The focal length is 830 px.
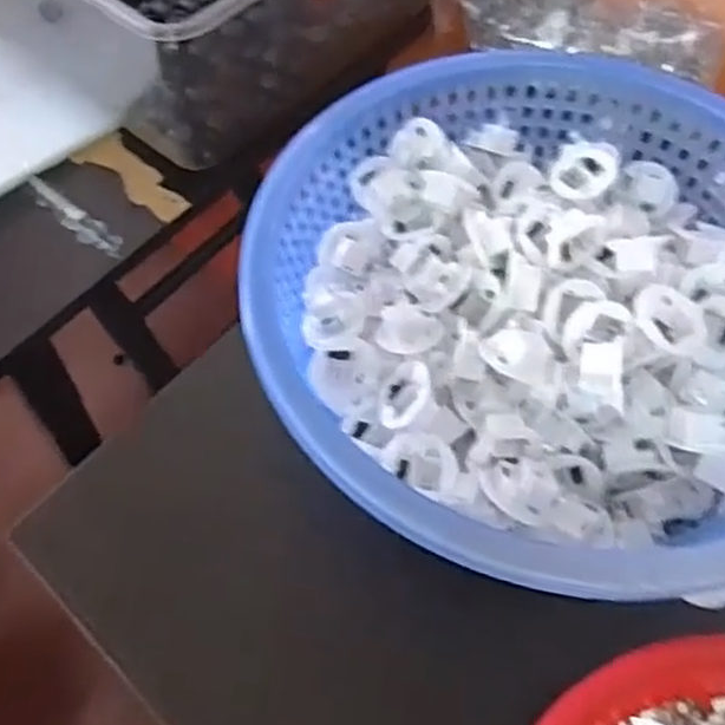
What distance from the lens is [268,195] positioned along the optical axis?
1.280 feet

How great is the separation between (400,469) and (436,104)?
0.668ft

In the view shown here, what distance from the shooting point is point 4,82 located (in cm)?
57.5

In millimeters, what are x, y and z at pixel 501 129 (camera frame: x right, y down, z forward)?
(77, -135, 459)

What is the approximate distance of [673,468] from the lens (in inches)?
15.20

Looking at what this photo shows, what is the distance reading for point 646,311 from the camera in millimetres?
375

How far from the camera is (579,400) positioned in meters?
0.38

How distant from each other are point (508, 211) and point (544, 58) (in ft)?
0.32

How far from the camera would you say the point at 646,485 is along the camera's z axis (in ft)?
1.29

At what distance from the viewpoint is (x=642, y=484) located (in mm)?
395

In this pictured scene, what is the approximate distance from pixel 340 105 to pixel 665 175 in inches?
7.20

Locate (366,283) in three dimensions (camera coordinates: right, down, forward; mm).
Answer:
(1, -44, 424)

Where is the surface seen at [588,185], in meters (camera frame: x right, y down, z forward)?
(0.116, -0.095, 0.432)

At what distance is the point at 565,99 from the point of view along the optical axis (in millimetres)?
459

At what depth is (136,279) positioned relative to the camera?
0.67 meters
